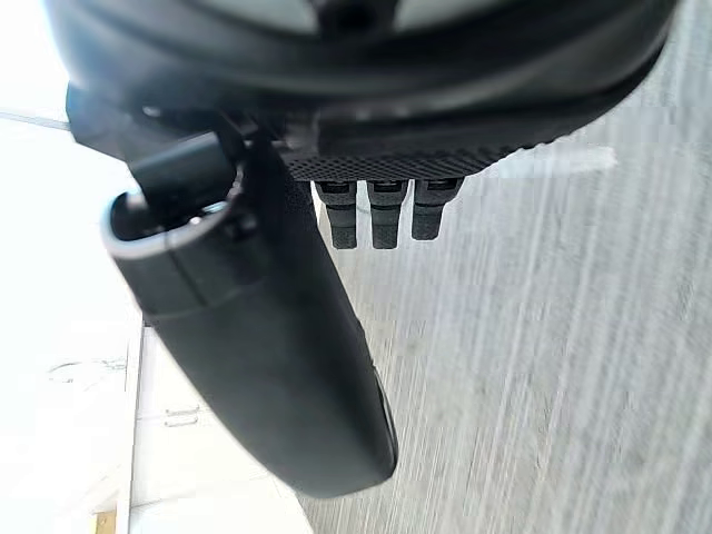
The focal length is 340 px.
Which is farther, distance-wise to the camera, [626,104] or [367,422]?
[626,104]

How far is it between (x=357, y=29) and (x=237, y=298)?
0.04 meters

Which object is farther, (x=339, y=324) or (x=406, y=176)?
(x=406, y=176)

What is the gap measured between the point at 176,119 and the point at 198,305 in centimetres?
2.8

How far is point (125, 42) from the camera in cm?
4.2

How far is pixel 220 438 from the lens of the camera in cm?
154.9

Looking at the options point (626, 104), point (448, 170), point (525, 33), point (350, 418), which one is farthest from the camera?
point (626, 104)

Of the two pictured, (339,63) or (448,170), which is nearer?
(339,63)

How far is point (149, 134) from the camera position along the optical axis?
2.00 inches

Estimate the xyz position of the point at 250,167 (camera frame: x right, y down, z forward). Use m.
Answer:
(-0.016, -0.015, 0.049)

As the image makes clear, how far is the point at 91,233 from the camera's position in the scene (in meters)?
1.61

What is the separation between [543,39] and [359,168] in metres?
0.05

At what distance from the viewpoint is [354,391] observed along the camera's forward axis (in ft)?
0.20

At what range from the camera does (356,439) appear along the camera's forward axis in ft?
0.22

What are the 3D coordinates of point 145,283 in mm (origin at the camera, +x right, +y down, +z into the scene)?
(-29, 1, 45)

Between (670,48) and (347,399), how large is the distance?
2.712 feet

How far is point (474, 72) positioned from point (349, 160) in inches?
1.53

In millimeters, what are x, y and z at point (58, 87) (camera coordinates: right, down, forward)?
(-1325, -809, 1438)

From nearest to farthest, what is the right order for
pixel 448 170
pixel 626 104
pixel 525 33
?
pixel 525 33 < pixel 448 170 < pixel 626 104

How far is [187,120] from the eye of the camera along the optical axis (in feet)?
0.16

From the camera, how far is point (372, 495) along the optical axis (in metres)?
1.17

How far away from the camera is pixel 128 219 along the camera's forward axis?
0.05m

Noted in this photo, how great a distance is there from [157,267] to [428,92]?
44 millimetres
